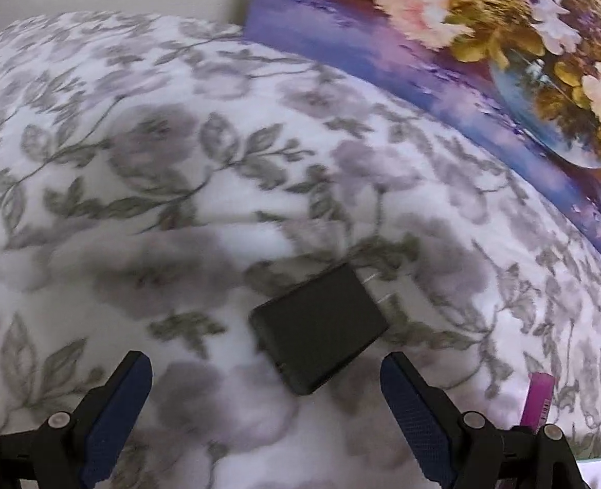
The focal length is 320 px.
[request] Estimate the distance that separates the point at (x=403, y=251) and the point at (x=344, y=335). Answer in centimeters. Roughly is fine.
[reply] About 7 cm apart.
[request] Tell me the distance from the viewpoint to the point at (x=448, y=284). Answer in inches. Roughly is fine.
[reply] Estimated at 7 in.
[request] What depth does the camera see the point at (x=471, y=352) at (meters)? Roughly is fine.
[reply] Its depth is about 0.16 m.
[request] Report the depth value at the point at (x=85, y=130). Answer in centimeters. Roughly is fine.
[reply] The point at (x=85, y=130) sits about 18 cm away.
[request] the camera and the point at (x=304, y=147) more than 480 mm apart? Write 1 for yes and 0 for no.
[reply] 0
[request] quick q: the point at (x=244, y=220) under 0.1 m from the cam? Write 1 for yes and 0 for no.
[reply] 0
